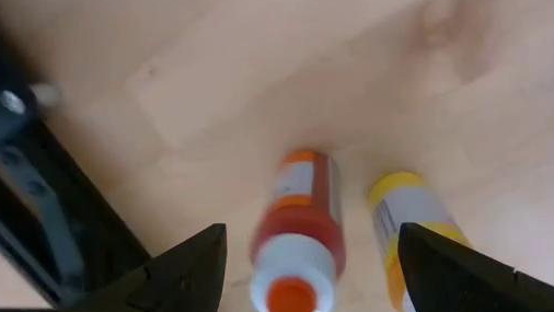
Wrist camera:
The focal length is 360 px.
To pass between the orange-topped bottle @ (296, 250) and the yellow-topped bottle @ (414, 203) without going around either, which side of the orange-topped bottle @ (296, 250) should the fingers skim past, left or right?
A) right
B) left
A) right

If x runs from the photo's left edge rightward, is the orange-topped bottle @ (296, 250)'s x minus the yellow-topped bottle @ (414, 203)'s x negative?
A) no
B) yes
B) yes

